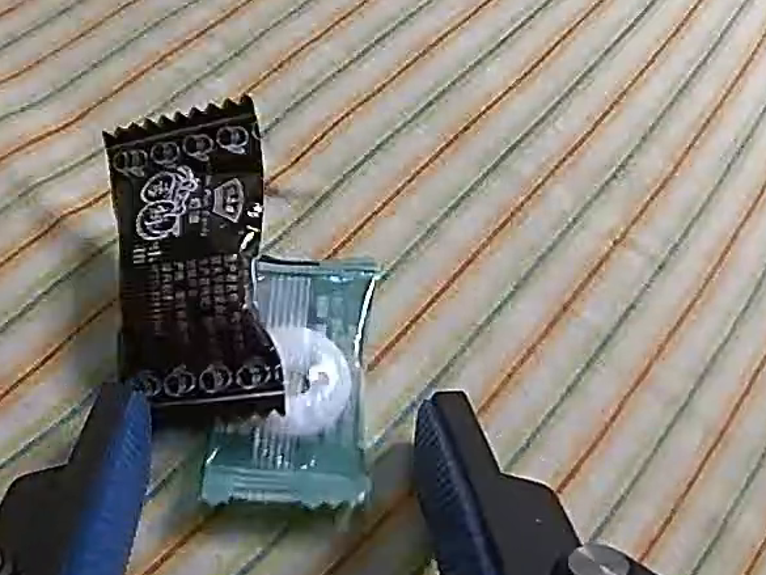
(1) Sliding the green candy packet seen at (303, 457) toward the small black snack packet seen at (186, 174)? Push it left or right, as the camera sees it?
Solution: left
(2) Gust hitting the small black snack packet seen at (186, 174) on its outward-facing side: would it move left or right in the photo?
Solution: right
